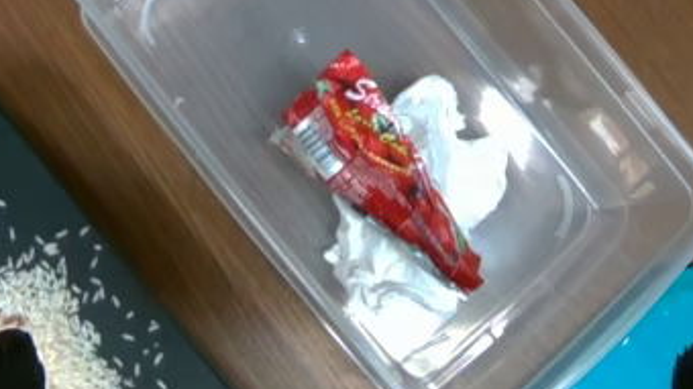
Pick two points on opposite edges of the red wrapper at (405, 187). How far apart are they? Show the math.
Real span ≈ 12.4 cm
Edge pixels: (308, 90), (479, 261)
Apparent span = sqrt((479 - 308)^2 + (261 - 90)^2) = 242 px
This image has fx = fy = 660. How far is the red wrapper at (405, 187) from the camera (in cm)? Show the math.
Depth = focal length * real span / apparent span = 660 * 12.4 / 242 = 33.8 cm
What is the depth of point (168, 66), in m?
0.394
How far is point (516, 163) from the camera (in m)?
0.417
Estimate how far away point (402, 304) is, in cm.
37.3
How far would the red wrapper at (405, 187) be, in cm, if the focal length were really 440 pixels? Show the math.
Depth = focal length * real span / apparent span = 440 * 12.4 / 242 = 22.5 cm
